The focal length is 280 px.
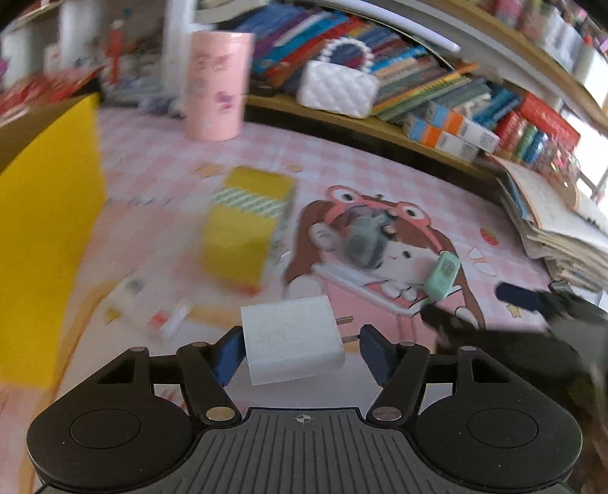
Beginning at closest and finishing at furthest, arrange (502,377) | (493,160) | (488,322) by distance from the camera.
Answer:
(502,377) → (488,322) → (493,160)

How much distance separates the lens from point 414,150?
45.8 cm

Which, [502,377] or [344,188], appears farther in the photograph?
[344,188]

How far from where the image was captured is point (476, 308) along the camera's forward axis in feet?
0.845

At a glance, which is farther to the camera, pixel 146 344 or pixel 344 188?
pixel 344 188

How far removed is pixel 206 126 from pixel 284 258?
24.2 cm

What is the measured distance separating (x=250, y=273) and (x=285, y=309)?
53 mm

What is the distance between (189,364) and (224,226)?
0.327ft

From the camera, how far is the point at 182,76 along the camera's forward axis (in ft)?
1.285

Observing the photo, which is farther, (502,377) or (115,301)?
(115,301)

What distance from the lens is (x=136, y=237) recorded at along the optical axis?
224 mm

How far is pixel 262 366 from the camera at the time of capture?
0.386 ft

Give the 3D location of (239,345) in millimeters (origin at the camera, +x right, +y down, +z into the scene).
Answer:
(-30, 37, 122)

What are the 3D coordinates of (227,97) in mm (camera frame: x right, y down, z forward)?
(-105, -222, 324)

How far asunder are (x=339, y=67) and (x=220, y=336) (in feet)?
1.431

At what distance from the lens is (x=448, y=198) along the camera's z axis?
1.358 feet

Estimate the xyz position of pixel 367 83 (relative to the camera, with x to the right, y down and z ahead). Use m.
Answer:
(0.104, -0.301, 0.399)

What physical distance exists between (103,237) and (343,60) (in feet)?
1.474

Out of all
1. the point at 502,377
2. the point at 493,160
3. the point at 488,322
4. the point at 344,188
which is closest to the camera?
the point at 502,377

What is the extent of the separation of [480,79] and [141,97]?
2.321ft

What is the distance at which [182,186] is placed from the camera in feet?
0.937

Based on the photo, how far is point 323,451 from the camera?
0.049 metres

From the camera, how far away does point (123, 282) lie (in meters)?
0.175
